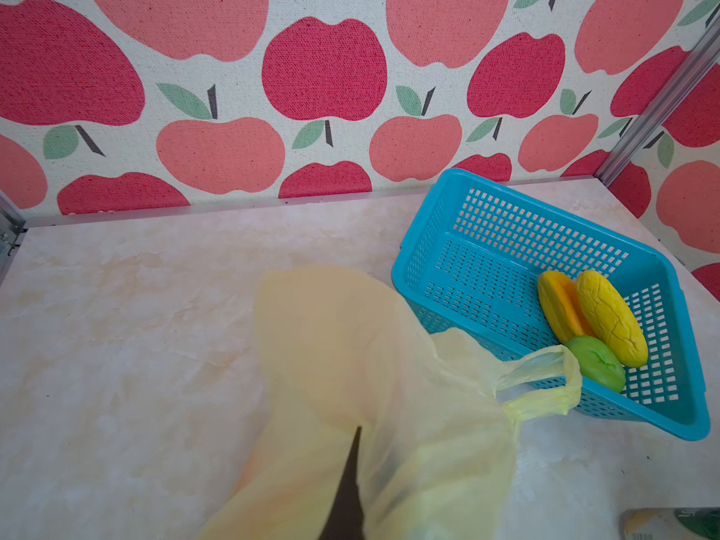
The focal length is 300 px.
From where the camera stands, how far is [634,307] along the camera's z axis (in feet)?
1.42

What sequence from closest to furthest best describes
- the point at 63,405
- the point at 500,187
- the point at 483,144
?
the point at 63,405
the point at 500,187
the point at 483,144

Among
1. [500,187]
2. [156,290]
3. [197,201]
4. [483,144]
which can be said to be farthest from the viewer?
[483,144]

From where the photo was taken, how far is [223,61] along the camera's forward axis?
40.5 centimetres

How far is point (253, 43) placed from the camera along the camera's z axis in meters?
0.40

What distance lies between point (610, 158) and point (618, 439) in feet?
2.09

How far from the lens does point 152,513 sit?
0.30 metres

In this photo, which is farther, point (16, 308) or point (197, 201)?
point (197, 201)

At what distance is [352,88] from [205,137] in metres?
0.24

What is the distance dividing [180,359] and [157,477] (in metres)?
0.12

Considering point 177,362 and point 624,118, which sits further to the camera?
point 624,118

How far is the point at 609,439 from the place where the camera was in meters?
0.37

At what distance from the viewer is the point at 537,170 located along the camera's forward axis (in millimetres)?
696

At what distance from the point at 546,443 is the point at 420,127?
493mm

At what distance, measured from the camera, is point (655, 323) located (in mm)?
386

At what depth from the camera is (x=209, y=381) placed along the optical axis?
372mm

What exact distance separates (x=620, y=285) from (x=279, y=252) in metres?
0.54

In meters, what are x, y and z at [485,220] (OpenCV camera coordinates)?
(0.216, -0.080, 0.508)

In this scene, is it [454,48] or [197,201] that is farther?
[197,201]

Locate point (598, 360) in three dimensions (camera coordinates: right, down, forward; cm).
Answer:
(29.3, 10.3, 35.8)

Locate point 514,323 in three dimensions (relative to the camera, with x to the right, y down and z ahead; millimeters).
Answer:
(238, 76, 457)

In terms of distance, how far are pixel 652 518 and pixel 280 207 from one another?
0.61 meters

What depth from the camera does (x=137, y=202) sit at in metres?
0.53
